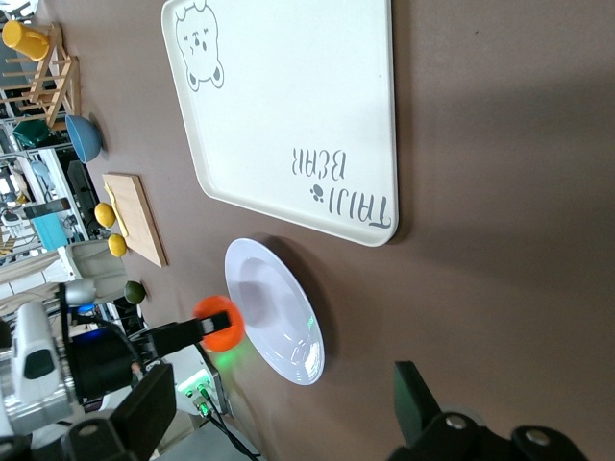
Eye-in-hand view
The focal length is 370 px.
The sideways direction that takes the gripper away from the orange seen at (222, 340) is right.
Given the location of the orange seen at (222, 340), the move that brings the plate seen at (280, 311) there in camera terms is 87 mm left, 47 mm down and 16 mm forward.
